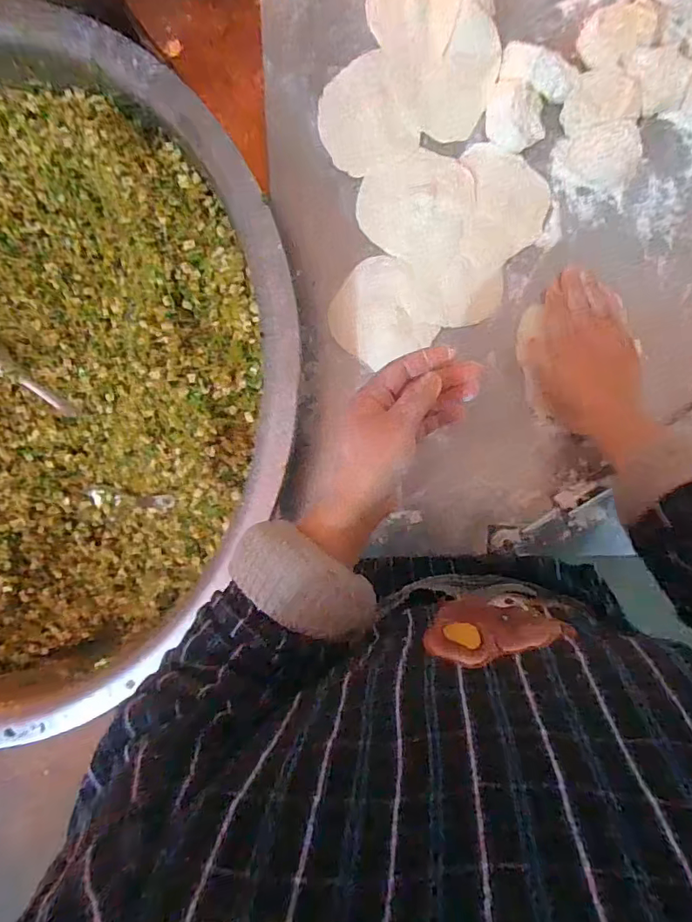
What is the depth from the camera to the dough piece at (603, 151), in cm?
46.4
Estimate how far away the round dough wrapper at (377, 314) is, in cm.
49.3
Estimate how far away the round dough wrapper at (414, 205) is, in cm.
48.4
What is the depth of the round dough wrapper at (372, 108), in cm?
49.1
